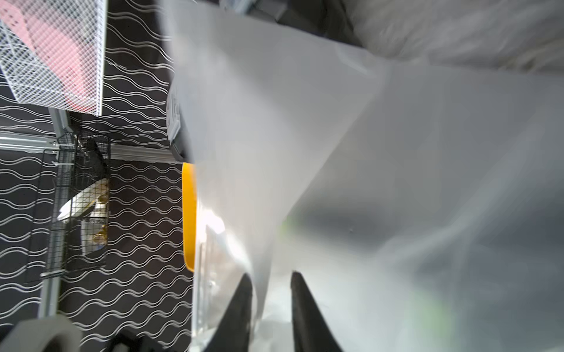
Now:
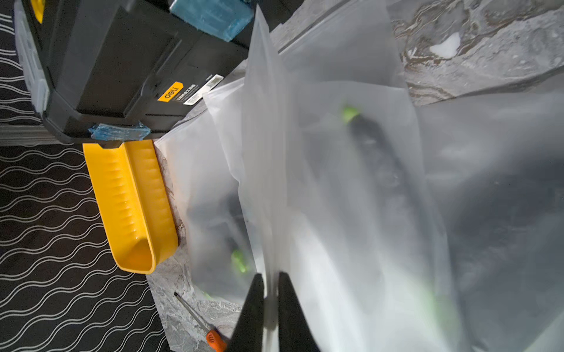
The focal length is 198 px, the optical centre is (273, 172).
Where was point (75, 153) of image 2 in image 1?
[175, 171]
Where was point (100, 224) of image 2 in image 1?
[179, 229]
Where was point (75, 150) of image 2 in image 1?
[176, 168]
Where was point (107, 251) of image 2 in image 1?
[180, 252]
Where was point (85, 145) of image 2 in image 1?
[183, 166]
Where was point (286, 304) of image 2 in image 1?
on the gripper
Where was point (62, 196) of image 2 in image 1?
[161, 201]
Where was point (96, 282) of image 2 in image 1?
[168, 275]
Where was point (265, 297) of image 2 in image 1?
on the gripper
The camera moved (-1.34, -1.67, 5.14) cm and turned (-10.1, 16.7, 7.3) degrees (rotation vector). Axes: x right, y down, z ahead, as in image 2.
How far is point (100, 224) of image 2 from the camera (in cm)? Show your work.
Match in image 1: (179, 229)
Lens distortion: small
Without the rotation = (179, 229) rotated by (10.1, -16.7, -7.3) degrees = (109, 217)
Disparity in x = 109 - 100 = 9 px, too small to triangulate
Depth: about 63.2 cm
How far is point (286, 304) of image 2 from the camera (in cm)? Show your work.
Match in image 1: it moves with the camera, so can't triangulate
Depth: about 7.3 cm
